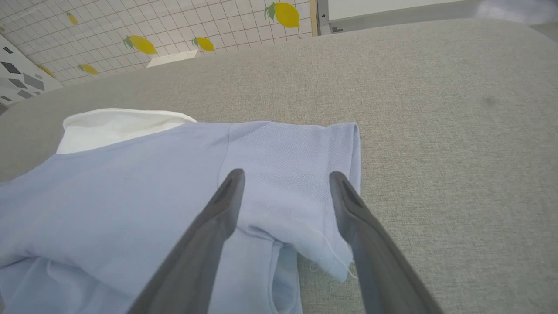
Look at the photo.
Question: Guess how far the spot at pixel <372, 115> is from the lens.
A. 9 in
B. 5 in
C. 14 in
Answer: A. 9 in

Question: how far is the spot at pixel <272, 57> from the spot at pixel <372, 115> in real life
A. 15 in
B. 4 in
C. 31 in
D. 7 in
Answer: D. 7 in

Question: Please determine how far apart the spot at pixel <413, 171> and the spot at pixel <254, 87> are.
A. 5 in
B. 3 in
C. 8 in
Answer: C. 8 in

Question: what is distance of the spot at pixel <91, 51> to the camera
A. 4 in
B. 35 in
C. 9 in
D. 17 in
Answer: B. 35 in

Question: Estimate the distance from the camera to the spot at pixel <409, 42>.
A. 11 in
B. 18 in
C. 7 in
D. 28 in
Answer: A. 11 in

